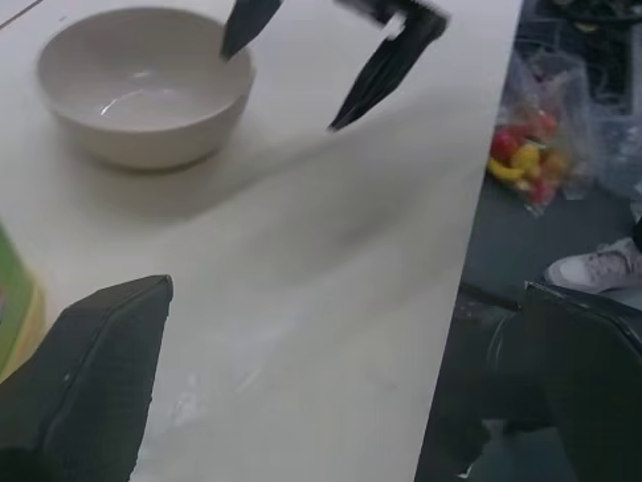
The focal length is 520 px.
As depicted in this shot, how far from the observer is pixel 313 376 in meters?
0.253

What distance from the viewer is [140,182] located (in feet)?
1.033

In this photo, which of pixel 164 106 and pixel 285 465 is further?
pixel 164 106

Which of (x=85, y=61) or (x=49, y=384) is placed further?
(x=85, y=61)

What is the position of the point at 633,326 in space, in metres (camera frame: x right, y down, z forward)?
(0.045, 0.012, 0.074)

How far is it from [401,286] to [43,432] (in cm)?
24.8

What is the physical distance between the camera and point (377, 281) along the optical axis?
11.51 inches

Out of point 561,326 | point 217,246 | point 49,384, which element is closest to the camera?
point 49,384

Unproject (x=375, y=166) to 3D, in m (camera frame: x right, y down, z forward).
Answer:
(0.035, -0.049, 0.345)

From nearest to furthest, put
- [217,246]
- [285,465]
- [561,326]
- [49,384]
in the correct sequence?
[49,384] < [561,326] < [285,465] < [217,246]

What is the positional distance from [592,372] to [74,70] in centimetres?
33.5

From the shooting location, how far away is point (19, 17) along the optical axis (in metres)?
0.421

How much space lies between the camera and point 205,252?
0.955 feet

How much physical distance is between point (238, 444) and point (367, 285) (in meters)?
0.110

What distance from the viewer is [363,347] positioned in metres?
0.266

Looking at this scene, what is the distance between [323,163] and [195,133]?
3.66 inches

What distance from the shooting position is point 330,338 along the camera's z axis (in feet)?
0.877

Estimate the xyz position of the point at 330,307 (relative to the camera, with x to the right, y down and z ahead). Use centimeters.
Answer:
(0.5, 3.6, 27.9)

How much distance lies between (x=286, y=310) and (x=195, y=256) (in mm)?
60

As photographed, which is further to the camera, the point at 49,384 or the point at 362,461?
the point at 362,461

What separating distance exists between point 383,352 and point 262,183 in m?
0.131

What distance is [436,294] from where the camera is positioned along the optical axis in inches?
11.38

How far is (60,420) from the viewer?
57 mm
